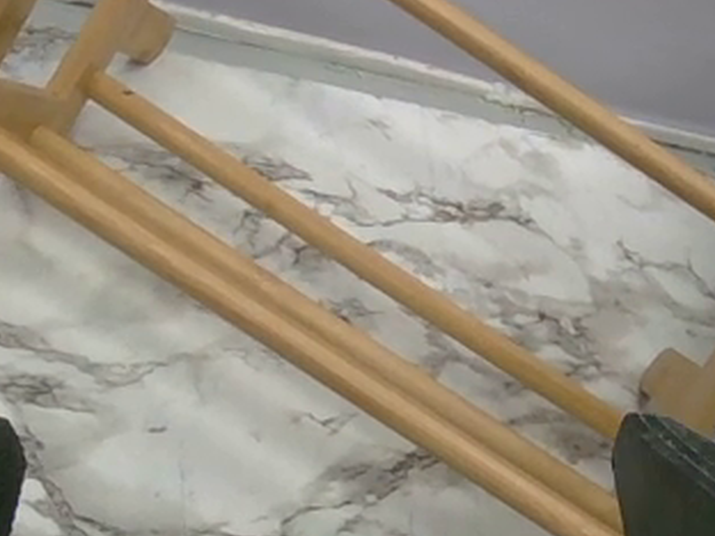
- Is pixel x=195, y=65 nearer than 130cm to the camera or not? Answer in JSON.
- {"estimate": true}
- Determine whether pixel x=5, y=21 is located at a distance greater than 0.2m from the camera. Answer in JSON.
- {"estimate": true}
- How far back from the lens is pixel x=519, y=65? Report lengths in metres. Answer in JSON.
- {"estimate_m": 0.475}
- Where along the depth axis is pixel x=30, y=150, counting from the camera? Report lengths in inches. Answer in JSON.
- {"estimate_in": 15.4}
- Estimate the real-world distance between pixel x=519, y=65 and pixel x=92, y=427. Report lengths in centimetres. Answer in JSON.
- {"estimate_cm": 25.8}
